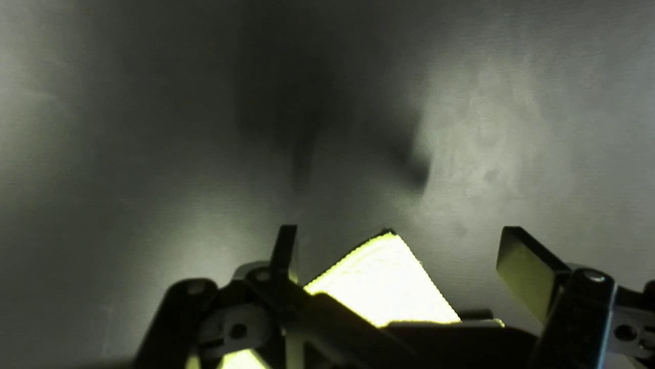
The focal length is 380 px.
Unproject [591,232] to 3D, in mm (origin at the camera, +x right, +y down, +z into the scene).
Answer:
(156, 28, 224)

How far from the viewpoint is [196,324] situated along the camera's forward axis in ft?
0.303

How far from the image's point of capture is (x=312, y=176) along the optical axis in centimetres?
18.3

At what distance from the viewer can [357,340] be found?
0.268 feet

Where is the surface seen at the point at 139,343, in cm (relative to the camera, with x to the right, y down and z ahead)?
(-10.6, 8.8, 21.1)

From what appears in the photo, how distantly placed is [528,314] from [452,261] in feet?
0.242

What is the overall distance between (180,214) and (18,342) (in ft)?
0.384

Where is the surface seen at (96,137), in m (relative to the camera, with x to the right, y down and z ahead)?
(-0.102, -0.021, 0.164)

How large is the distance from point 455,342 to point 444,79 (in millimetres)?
124

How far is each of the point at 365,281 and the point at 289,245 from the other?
0.283ft

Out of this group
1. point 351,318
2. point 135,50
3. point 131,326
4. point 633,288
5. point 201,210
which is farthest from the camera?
point 633,288

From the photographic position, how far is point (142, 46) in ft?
0.501

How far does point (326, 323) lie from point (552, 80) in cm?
16.7

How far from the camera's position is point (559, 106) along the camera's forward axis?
18.9 centimetres

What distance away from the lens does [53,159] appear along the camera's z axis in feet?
0.544

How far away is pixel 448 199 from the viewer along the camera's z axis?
7.85 inches

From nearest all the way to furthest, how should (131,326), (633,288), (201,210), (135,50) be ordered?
(135,50) < (201,210) < (131,326) < (633,288)

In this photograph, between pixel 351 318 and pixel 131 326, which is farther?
pixel 131 326

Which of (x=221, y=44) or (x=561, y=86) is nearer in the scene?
(x=221, y=44)

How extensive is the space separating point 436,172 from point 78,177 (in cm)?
17.0

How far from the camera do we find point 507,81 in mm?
180

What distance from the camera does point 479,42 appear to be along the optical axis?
171mm
